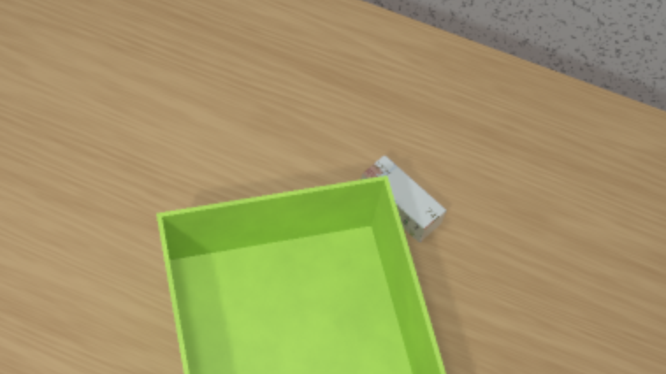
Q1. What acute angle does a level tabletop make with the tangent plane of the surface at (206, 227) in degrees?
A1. Around 90 degrees

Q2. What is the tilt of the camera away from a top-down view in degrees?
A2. Around 30 degrees

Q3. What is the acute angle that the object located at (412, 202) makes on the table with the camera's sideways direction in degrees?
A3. Around 45 degrees

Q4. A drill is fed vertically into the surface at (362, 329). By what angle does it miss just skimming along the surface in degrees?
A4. Around 90 degrees

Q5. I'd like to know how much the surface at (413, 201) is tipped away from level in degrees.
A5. Around 0 degrees

